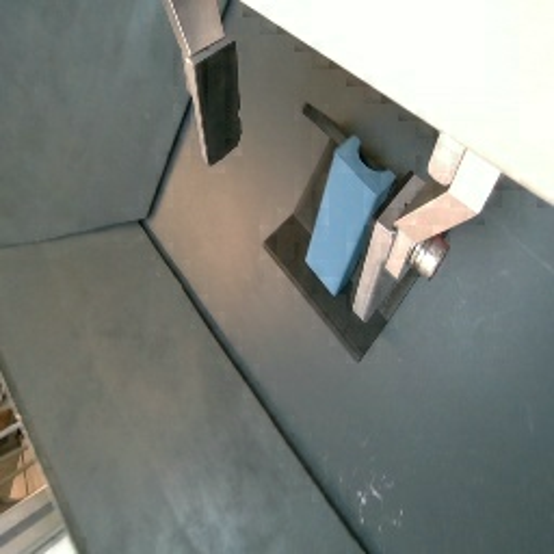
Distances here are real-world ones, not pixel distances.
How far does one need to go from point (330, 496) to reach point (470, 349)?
180mm

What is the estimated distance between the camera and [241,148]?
0.37m

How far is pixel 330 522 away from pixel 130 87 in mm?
412

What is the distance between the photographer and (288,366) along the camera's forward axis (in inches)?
14.30

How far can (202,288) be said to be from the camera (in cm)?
41.6

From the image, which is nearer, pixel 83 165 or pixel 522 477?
pixel 522 477

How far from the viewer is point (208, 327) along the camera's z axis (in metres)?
0.42

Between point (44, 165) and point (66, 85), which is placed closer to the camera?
point (66, 85)

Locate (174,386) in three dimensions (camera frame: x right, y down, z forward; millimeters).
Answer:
(-109, 93, 382)

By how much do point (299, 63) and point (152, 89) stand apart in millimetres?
174

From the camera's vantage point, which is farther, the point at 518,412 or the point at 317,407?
the point at 317,407

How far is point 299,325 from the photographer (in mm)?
352

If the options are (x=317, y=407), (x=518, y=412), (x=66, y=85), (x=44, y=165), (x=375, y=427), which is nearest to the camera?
(x=518, y=412)

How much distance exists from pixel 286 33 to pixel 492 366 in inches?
11.45

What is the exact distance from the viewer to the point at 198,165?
40.4cm

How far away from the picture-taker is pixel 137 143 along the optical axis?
1.342 ft

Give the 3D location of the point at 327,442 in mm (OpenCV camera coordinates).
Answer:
(59, 128, 347)

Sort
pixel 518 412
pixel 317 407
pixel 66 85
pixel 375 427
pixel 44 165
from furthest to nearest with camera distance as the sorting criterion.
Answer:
pixel 44 165 > pixel 66 85 > pixel 317 407 > pixel 375 427 > pixel 518 412

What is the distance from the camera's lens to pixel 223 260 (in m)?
0.40

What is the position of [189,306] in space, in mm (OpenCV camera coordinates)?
(-100, 27, 416)

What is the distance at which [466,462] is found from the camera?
0.923 feet

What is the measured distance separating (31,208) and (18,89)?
0.11 meters

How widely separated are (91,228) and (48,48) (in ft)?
0.53
